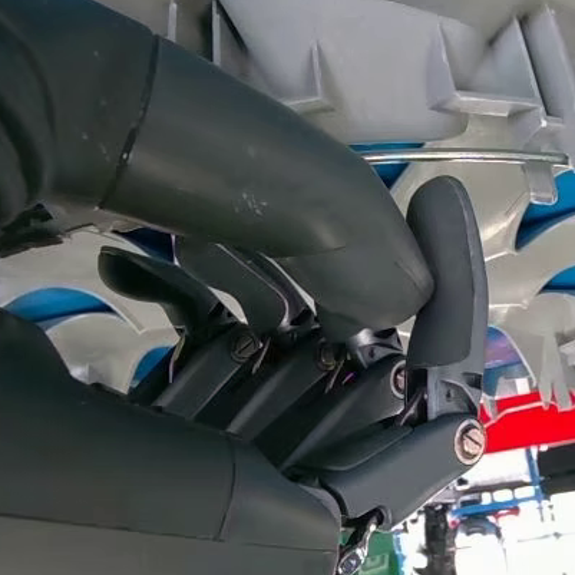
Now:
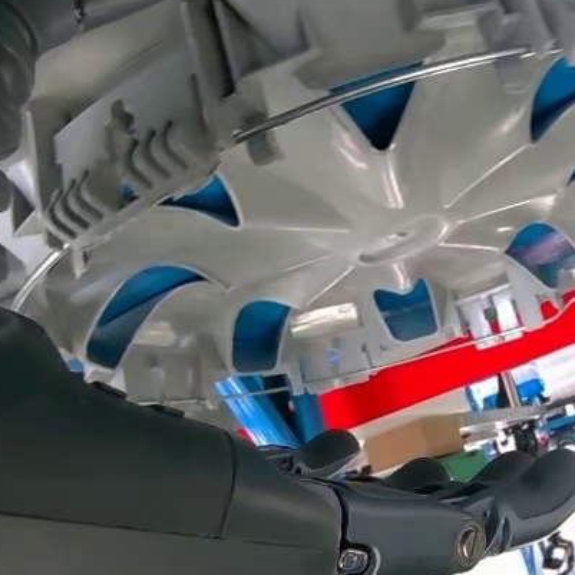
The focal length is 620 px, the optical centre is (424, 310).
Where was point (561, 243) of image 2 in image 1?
[508, 350]
